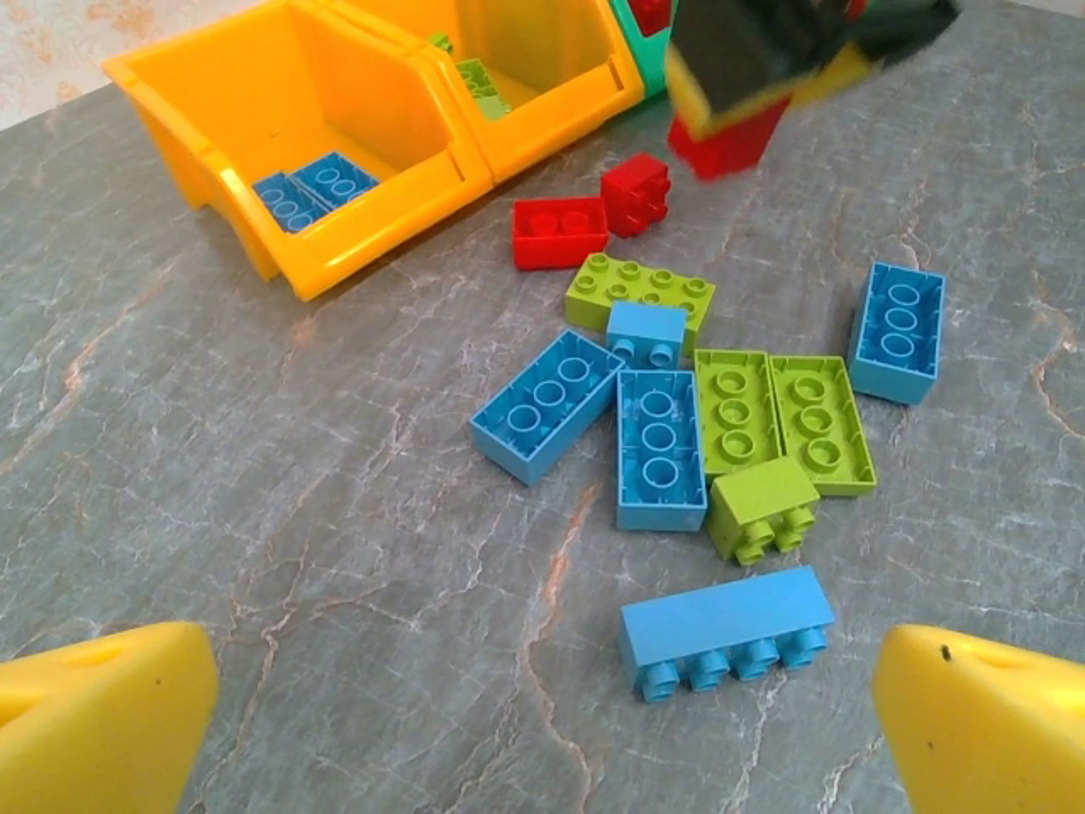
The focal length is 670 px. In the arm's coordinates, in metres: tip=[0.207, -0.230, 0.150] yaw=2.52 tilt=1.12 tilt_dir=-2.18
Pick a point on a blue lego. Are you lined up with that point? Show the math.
Blue lego: at (894, 348)
Going straight down, the gripper lands at: (561, 804)
Offset right in the image: about 0.146 m
Offset up in the image: about 0.166 m
Image right, in the arm's axes = (cos(yaw), sin(yaw)) = (cos(2.52), sin(2.52)) = (-0.813, 0.582)
Image up, in the arm's axes = (-sin(yaw), cos(yaw)) = (-0.582, -0.813)
Move = offset right * image right + offset up * image up = 0.146 * (-0.813, 0.582) + 0.166 * (-0.582, -0.813) = (-0.215, -0.050) m
Target = tip + move = (0.207, -0.230) + (-0.215, -0.050) = (-0.008, -0.280) m
Length of the move = sqrt((-0.215)^2 + (-0.050)^2) = 0.221 m
Lined up (within 0.02 m)? 0.221 >= 0.02, so no
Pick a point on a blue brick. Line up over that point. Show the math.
Blue brick: at (529, 424)
Going straight down, the gripper lands at: (561, 804)
Offset right in the image: about -0.011 m
Offset up in the image: about 0.135 m
Image right, in the arm's axes = (cos(yaw), sin(yaw)) = (cos(2.52), sin(2.52)) = (-0.813, 0.582)
Image up, in the arm's axes = (-sin(yaw), cos(yaw)) = (-0.582, -0.813)
Move = offset right * image right + offset up * image up = -0.011 * (-0.813, 0.582) + 0.135 * (-0.582, -0.813) = (-0.070, -0.116) m
Target = tip + move = (0.207, -0.230) + (-0.070, -0.116) = (0.137, -0.346) m
Length of the move = sqrt((-0.070)^2 + (-0.116)^2) = 0.135 m
Lined up before moving (within 0.02 m)? 0.135 >= 0.02, so no
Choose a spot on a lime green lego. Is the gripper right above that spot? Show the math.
Lime green lego: at (816, 399)
Going straight down, the gripper lands at: (561, 804)
Offset right in the image: about 0.109 m
Offset up in the image: about 0.145 m
Image right, in the arm's axes = (cos(yaw), sin(yaw)) = (cos(2.52), sin(2.52)) = (-0.813, 0.582)
Image up, in the arm's axes = (-sin(yaw), cos(yaw)) = (-0.582, -0.813)
Move = offset right * image right + offset up * image up = 0.109 * (-0.813, 0.582) + 0.145 * (-0.582, -0.813) = (-0.173, -0.054) m
Target = tip + move = (0.207, -0.230) + (-0.173, -0.054) = (0.034, -0.284) m
Length of the move = sqrt((-0.173)^2 + (-0.054)^2) = 0.181 m
Lined up (within 0.02 m)? 0.181 >= 0.02, so no
